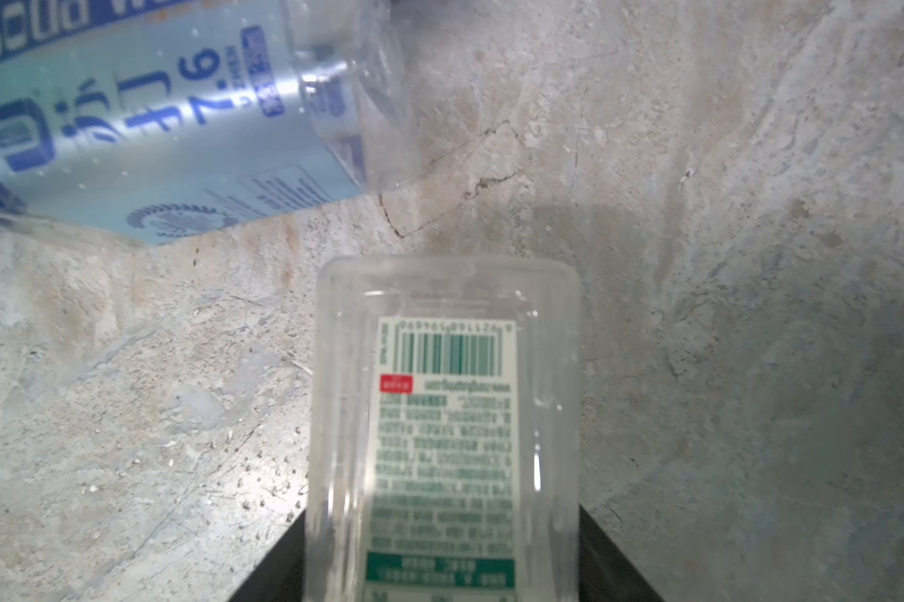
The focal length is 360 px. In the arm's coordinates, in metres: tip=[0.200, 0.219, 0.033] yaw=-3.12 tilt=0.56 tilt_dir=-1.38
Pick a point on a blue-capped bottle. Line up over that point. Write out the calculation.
Blue-capped bottle: at (147, 120)
Going straight down, the gripper lands at: (445, 478)
Offset right in the image ≈ -0.060 m
Offset up in the image ≈ 0.089 m
Image right, in the arm's axes = (cos(yaw), sin(yaw)) = (cos(-3.12), sin(-3.12)) = (-1.000, -0.022)
Image up, in the arm's axes = (-sin(yaw), cos(yaw)) = (0.022, -1.000)
Move = offset right × image right + offset up × image up = -0.060 × (-1.000, -0.022) + 0.089 × (0.022, -1.000) = (0.062, -0.088) m
Target = tip + move = (0.200, 0.219) + (0.062, -0.088) = (0.262, 0.131) m
Distance to move = √(0.062² + (-0.088)²) = 0.108 m
Lined up to begin with (within 0.02 m)? 0.108 ≥ 0.02, so no
